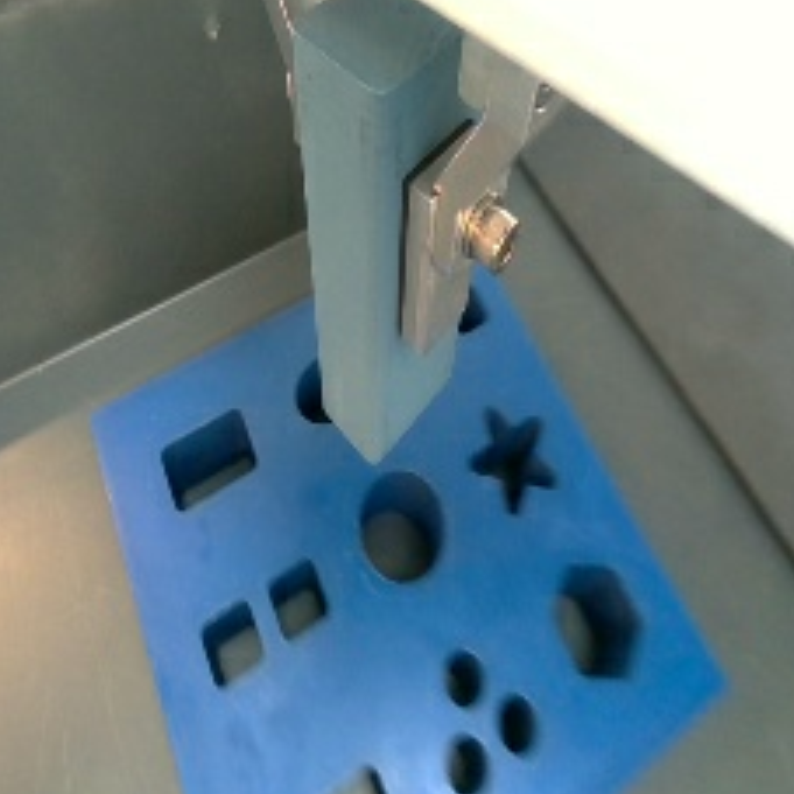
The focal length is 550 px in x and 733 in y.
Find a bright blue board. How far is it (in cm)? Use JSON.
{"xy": [341, 701], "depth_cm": 23.6}
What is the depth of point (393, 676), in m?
0.241
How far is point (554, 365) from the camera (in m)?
0.365
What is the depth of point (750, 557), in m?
0.325
